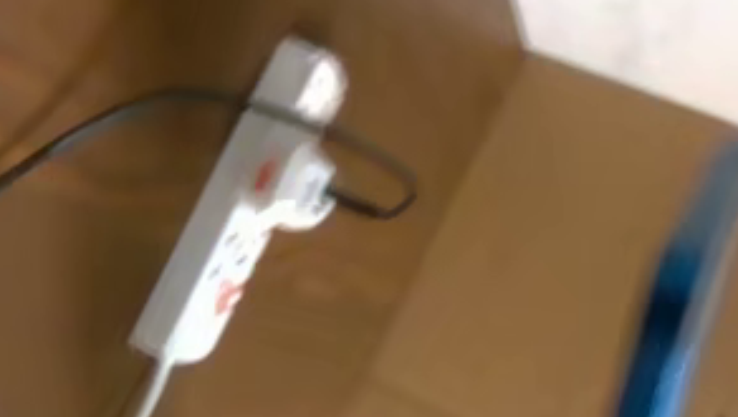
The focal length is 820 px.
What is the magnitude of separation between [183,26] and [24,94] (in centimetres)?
9.5

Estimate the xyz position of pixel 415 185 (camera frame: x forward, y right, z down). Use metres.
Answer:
(0.808, 0.048, -0.021)

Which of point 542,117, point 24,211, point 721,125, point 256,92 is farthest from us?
point 542,117

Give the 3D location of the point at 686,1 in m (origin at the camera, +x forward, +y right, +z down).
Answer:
(0.665, 0.264, -0.173)

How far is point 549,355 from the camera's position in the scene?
0.830 metres

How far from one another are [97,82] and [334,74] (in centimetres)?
16.5

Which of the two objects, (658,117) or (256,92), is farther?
(658,117)

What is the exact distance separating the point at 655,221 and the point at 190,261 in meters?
0.522

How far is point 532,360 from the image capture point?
2.737ft

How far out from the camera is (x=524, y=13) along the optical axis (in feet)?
2.846

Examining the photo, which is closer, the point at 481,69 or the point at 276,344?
the point at 276,344

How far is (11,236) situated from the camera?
0.400 meters

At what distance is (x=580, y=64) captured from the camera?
91.1 cm

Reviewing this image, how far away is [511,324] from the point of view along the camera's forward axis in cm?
85.3

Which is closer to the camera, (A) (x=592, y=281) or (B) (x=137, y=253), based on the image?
(B) (x=137, y=253)

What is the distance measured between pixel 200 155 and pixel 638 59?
0.502 meters

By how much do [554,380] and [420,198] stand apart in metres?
0.232

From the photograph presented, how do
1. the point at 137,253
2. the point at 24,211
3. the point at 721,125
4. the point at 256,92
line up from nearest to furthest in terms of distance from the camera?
1. the point at 24,211
2. the point at 137,253
3. the point at 256,92
4. the point at 721,125

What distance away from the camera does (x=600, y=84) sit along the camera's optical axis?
2.937 ft

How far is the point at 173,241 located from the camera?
50.6 cm

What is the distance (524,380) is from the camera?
83.1cm

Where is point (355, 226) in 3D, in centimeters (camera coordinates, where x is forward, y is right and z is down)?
(72.4, -0.9, 1.6)

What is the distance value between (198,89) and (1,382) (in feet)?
0.588
